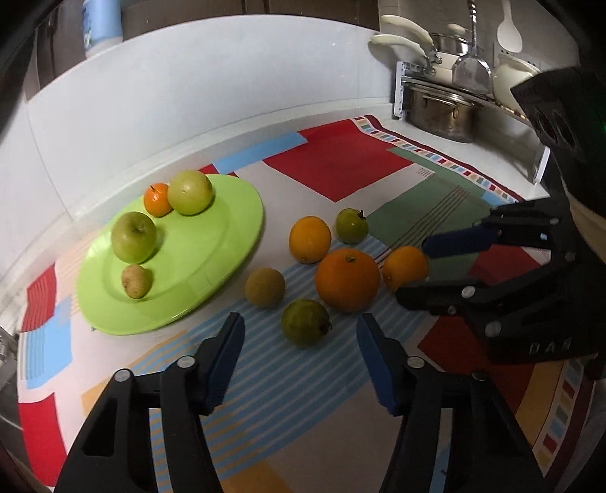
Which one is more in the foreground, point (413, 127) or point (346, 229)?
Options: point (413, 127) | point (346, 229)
point (346, 229)
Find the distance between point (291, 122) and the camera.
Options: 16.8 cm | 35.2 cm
35.2 cm
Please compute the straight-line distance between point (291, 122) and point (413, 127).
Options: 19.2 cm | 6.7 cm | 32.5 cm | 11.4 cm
32.5 cm
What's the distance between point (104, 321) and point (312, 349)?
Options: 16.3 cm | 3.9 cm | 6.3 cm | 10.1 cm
16.3 cm
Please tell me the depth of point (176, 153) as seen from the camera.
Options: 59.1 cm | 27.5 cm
27.5 cm
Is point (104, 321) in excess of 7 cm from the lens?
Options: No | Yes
Yes
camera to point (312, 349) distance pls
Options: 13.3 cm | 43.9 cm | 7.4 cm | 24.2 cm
13.3 cm
